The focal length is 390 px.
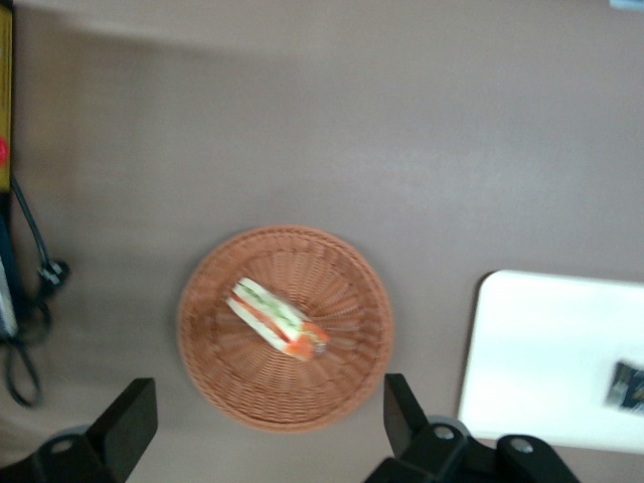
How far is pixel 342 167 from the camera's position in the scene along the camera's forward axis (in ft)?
1.854

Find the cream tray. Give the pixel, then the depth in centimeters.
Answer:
[542,361], 60.0 centimeters

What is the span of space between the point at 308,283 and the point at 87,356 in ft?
1.161

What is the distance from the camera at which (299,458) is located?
611 mm

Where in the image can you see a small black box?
(630,385)

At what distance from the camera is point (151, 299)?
1.896ft

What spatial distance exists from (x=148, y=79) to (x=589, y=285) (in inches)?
28.13

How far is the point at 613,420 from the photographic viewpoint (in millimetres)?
614

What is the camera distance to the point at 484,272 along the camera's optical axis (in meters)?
0.587

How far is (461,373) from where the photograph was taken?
60.3 cm

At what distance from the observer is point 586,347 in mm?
599

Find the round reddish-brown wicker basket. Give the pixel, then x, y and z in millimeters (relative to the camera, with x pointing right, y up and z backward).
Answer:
(210, 371), at (-162, -178, -555)

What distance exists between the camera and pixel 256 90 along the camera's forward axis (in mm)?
551

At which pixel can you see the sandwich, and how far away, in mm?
(278, 320), 484 mm

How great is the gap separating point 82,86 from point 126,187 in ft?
0.497

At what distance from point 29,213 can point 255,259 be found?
1.084 feet

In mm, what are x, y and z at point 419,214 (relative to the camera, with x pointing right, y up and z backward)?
(139, 47, -575)

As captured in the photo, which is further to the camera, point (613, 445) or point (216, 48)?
point (613, 445)

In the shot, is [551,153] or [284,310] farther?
[551,153]

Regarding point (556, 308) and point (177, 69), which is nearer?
point (177, 69)

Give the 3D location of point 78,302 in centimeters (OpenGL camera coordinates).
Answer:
(-36.5, -8.3, -57.6)
